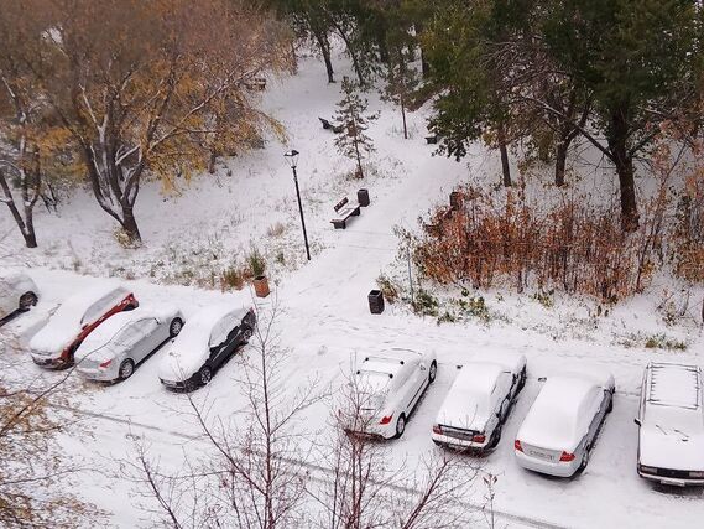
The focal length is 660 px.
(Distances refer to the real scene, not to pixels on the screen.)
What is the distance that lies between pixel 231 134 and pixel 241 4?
11.0 m

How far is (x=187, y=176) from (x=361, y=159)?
8.64 m

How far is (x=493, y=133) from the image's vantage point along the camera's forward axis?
23.3 metres

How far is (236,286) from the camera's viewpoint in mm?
22342

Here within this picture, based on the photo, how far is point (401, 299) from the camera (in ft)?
67.1

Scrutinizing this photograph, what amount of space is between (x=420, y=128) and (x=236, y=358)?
20.1 m

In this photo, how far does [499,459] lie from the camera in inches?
559

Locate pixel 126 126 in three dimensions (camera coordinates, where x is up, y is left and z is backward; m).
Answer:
(5.53, 9.06, -26.62)

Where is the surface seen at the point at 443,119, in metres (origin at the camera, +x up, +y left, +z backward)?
(4.74, -3.00, -21.37)

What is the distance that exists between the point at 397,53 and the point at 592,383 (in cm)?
2656

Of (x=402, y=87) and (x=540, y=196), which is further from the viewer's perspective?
(x=402, y=87)

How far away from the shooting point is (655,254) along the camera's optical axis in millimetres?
20434

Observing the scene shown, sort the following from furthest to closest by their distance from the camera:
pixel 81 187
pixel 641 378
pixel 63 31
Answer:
pixel 81 187
pixel 63 31
pixel 641 378

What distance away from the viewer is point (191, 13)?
2628 cm

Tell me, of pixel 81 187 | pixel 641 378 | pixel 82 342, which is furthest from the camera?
pixel 81 187

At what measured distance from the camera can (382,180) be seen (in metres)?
29.8

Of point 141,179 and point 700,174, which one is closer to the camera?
point 700,174

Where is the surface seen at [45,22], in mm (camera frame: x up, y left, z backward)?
(8794, 11178, -24169)

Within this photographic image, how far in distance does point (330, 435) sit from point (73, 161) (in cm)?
2055

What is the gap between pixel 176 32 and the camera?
25542mm

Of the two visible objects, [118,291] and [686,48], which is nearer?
[686,48]

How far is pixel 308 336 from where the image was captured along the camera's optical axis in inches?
762

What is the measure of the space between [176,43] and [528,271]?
16.1 m
